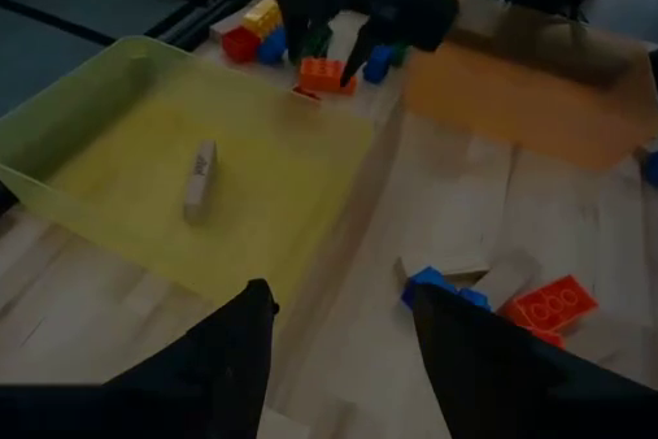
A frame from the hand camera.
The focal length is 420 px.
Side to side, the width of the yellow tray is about 257 mm.
